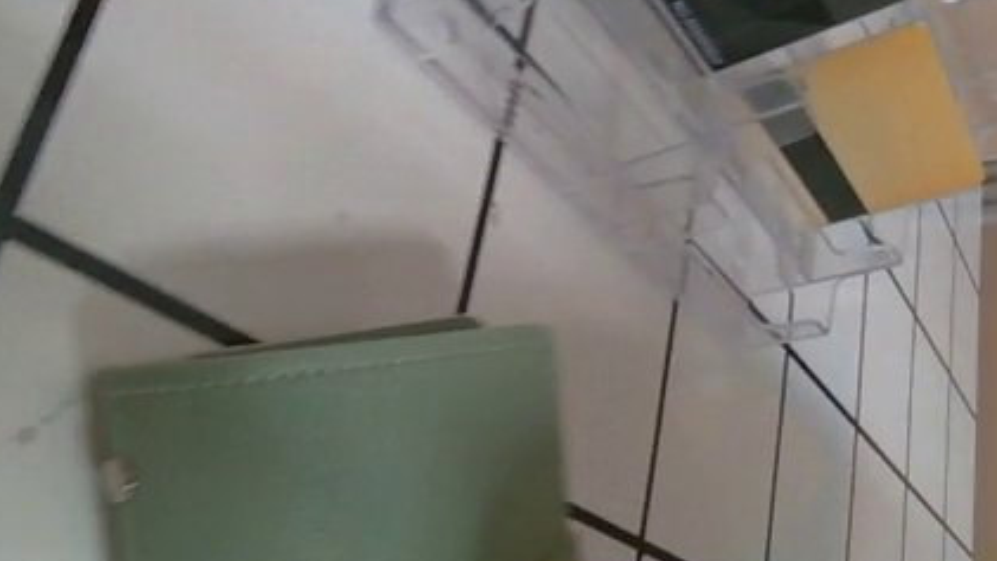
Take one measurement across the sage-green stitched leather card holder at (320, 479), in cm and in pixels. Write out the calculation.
Actual size ≈ 7.4 cm
Edges: (110, 547), (565, 482)
Apparent size = √((565 − 110)² + (547 − 482)²) = 460 px
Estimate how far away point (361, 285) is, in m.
0.182
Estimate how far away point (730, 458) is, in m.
0.320
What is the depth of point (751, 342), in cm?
34.0
